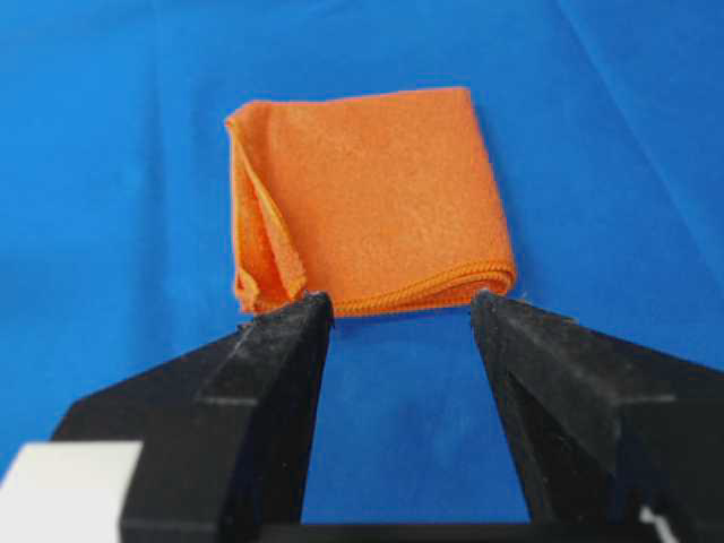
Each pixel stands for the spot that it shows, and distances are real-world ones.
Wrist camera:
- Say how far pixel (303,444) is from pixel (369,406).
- 22.4 cm
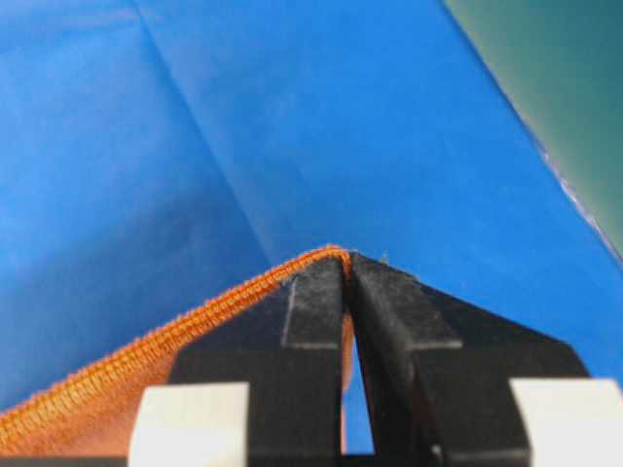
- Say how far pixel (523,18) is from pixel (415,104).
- 9.4 cm
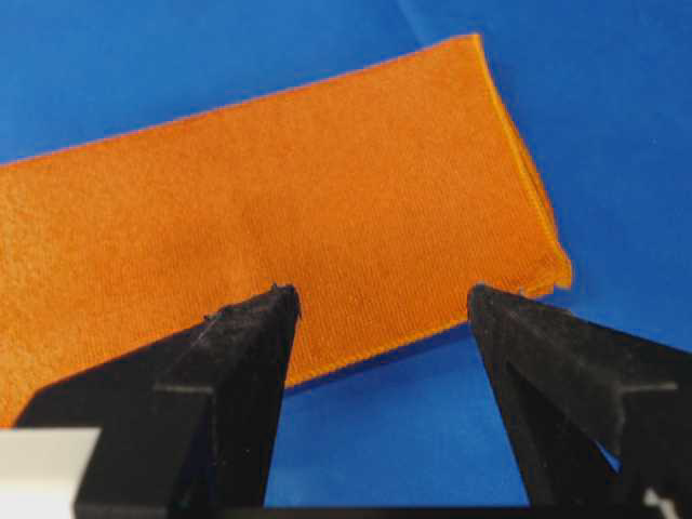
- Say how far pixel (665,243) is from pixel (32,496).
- 30.9 cm
